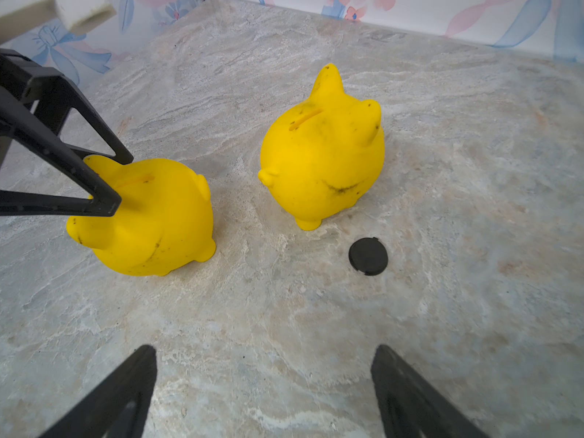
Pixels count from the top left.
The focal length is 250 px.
The small black round plug located at (368, 256) is it farther from camera than the spot at pixel (187, 183)? Return JSON. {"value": true}
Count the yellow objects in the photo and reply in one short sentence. There are two yellow objects.
How long would a straight line from the spot at pixel (75, 332) to the small black round plug located at (368, 256) be? I need it in meters. No need to be exact. Return JSON. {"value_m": 0.31}
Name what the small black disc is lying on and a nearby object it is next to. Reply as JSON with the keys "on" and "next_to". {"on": "grey marbled surface", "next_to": "yellow piggy bank"}
Need depth of the spot at pixel (223, 316) from the camera. I need it in meters. No need to be exact. Return JSON. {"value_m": 0.23}
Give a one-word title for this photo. Piggybanks
